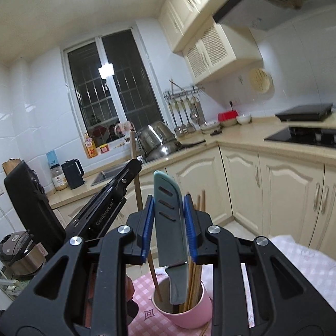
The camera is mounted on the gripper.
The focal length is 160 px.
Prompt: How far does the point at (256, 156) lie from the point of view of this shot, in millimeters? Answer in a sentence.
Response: The distance between the lens and the point at (256, 156) is 781mm.

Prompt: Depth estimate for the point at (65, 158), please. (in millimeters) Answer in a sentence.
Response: The point at (65, 158) appears at a camera distance of 1359mm.

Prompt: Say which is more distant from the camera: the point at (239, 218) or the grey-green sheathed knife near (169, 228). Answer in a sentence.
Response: Comparing the grey-green sheathed knife near (169, 228) and the point at (239, 218), the more distant object is the point at (239, 218).

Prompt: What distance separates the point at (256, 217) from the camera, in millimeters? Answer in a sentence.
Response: From the lens, the point at (256, 217) is about 961mm away.

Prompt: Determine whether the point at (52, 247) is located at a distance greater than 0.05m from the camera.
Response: Yep

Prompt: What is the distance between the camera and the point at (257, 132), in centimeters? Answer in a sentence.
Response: Seen from the camera, the point at (257, 132) lies at a depth of 93cm.

